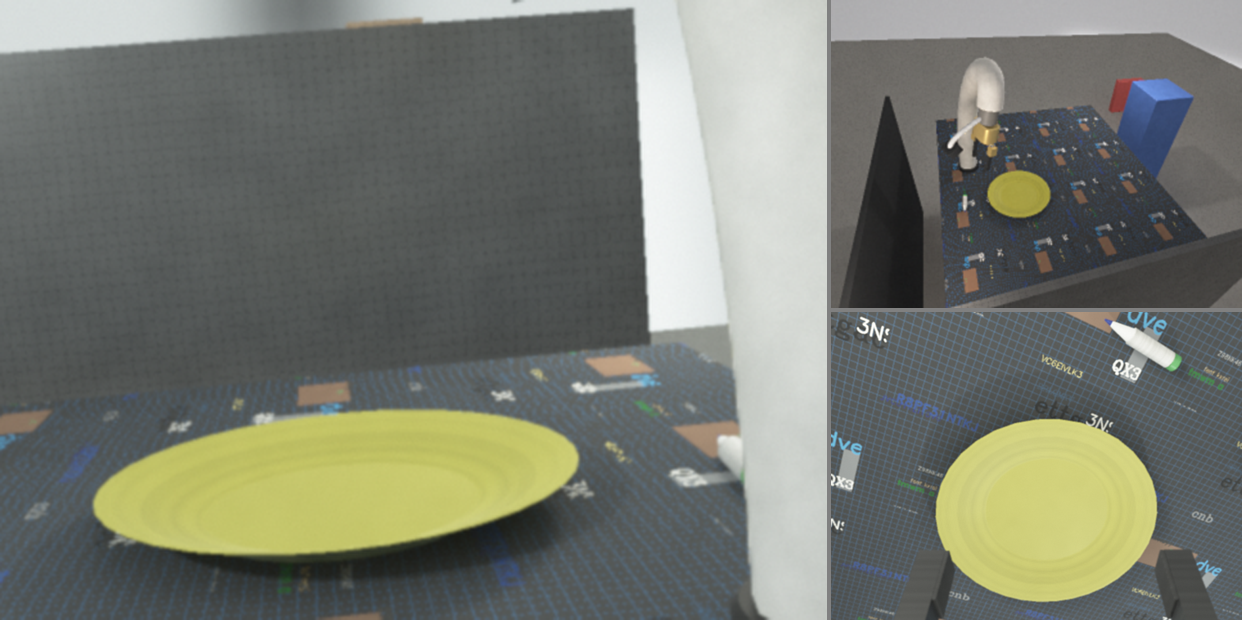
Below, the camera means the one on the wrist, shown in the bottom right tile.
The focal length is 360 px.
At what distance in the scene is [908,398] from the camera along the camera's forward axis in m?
0.375

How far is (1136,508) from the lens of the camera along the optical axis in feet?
1.384

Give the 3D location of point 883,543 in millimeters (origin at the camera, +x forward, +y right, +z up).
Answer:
(461, -193, -97)

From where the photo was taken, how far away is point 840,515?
441mm

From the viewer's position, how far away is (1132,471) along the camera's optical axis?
396 mm

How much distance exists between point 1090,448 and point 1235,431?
16.6 centimetres

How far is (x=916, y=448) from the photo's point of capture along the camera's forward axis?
0.401 m

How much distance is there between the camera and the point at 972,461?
1.276ft

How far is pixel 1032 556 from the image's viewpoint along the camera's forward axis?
1.538 ft

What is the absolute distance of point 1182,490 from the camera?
43.0cm

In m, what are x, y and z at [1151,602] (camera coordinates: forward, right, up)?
(0.516, 0.166, -0.197)

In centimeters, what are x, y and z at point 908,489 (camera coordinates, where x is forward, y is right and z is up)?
(42.5, -14.9, -2.7)

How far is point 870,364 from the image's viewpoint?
0.359 metres

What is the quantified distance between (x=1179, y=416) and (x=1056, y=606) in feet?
1.030
